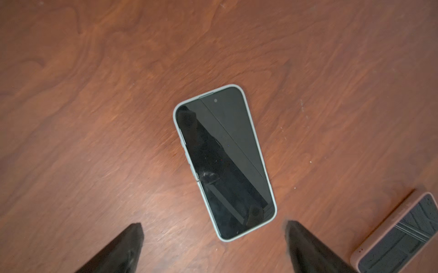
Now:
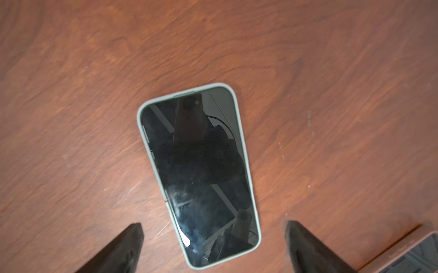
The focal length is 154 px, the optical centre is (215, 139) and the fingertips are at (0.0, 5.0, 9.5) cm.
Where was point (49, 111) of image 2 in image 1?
[107, 119]
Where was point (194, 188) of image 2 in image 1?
[219, 169]
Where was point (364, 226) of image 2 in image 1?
[364, 194]
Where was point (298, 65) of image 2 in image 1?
[287, 66]
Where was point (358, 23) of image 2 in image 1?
[328, 30]
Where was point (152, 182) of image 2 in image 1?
[184, 169]
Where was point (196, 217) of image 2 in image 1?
[222, 194]
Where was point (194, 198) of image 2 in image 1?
[219, 177]
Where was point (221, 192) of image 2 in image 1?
[240, 171]
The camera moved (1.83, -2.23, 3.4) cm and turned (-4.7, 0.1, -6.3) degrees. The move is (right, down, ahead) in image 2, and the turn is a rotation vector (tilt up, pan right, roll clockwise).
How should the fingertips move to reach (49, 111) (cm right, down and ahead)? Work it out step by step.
In image 1: (107, 119)
Lens distortion: small
With the camera's turn undone = (107, 119) rotated by (4.7, -0.1, 6.3) degrees = (108, 94)
Shift in x = 108 − 49 = 59 px
Pixels from centre = 108 − 215 = -107 px
Depth = (focal length × move right − pixels from centre × move ahead) ÷ shift = (154 × 1.83 − (-107) × 3.4) ÷ 59 = (281.82 − (-363.8)) ÷ 59 = 645.62 ÷ 59 = 10.9 cm
Right of the camera = (x − centre x) × depth ÷ focal length = (49 − 215) × 10.9 ÷ 154 = -11.7 cm
Down from the camera = (y − centre y) × depth ÷ focal length = (111 − 139) × 10.9 ÷ 154 = -2.0 cm
From the fingertips = (right, down, depth) − fingertips = (-11.7, -2.0, 10.9) − (0.0, 5.0, 9.5) = (-11.7, -7.0, 1.4) cm
Would the fingertips close on that exact spot? no
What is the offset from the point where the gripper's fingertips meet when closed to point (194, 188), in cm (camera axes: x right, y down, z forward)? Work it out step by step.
In image 1: (219, 169)
Lens distortion: small
With the camera's turn undone = (219, 169) rotated by (4.7, -0.1, 6.3) degrees = (216, 156)
Shift in y = 156 − 188 = -32 px
Pixels from centre = 156 − 139 = 17 px
Depth = (focal length × move down − pixels from centre × move ahead) ÷ shift = (154 × (-2.23) − 17 × 3.4) ÷ (-32) = (-343.42 − 57.8) ÷ (-32) = -401.22 ÷ (-32) = 12.5 cm
Right of the camera ≈ -1.7 cm
Down from the camera ≈ 3.7 cm
From the fingertips = (right, down, depth) − fingertips = (-1.7, 3.7, 12.5) − (0.0, 5.0, 9.5) = (-1.7, -1.3, 3.0) cm
Would the fingertips close on that exact spot? no
